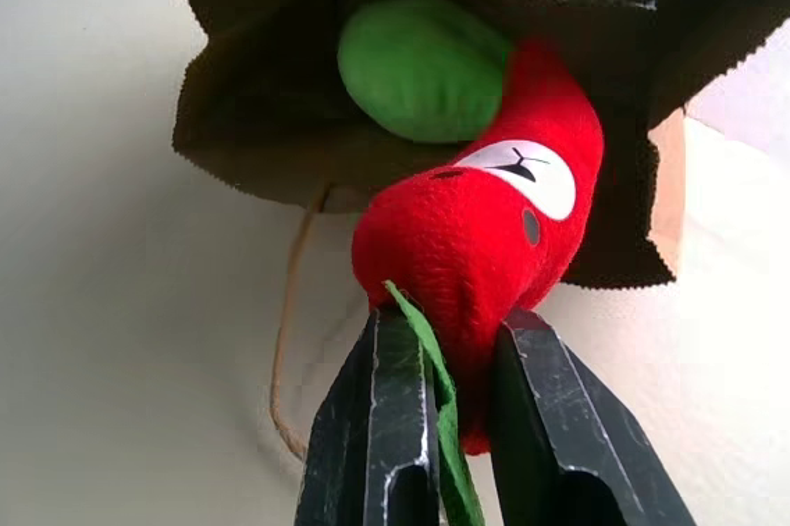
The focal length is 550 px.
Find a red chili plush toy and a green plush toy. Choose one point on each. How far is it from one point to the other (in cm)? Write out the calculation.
Red chili plush toy: pixel (476, 234), depth ≈ 8.5 cm
Green plush toy: pixel (420, 63), depth ≈ 19.9 cm
Gap in the image plane ≈ 6.7 cm
Depth gap = 19.9 - 8.5 = 11.4 cm
Distance = sqrt(gap in the image plane^2 + depth gap^2) = sqrt(6.7^2 + 11.4^2) = 13.2 cm
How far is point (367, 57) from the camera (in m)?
0.201
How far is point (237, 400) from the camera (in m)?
0.208
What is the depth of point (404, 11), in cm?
20.1
